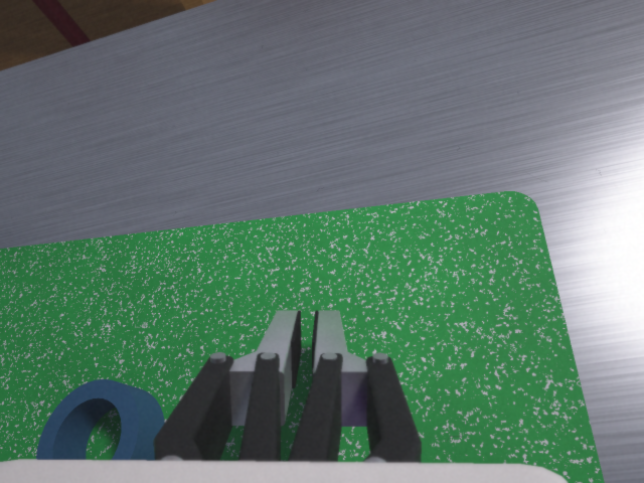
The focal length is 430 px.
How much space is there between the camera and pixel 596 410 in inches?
6.06

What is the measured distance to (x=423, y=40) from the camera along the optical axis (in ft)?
0.883

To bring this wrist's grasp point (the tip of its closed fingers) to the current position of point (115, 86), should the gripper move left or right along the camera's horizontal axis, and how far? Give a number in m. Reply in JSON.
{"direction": "left", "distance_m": 0.155}

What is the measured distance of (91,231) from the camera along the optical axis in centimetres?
26.5

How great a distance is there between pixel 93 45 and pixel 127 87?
0.085 metres

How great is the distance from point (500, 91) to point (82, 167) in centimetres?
27.2

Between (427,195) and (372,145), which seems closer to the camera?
(427,195)

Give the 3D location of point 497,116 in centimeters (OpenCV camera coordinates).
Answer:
(9.2, -6.6, 22.7)

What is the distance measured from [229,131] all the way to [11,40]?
2265 mm

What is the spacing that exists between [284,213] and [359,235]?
46 mm

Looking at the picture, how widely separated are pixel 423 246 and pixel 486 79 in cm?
11.0

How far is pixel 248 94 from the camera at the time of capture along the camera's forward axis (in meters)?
0.289

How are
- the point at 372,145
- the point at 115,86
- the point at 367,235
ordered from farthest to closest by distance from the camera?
the point at 115,86
the point at 372,145
the point at 367,235

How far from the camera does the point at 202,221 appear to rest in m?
0.245

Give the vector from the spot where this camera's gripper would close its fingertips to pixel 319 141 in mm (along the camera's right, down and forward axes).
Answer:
(4, -95, 72)

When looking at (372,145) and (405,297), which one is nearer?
(405,297)

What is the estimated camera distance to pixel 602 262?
0.178 meters

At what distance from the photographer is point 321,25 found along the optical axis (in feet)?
0.997

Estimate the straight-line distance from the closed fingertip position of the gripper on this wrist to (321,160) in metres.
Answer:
0.105

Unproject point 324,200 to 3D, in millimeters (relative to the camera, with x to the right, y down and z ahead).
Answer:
(1, -22, 230)

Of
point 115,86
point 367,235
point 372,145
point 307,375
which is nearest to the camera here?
point 307,375

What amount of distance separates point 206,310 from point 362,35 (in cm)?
20.4

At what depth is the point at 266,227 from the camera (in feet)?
0.752

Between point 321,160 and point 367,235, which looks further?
point 321,160

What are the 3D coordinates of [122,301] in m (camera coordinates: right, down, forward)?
(-0.107, 0.032, 0.231)

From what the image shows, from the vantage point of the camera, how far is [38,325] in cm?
23.8

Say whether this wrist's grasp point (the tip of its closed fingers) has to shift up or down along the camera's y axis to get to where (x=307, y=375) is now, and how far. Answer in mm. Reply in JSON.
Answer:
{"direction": "down", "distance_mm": 21}
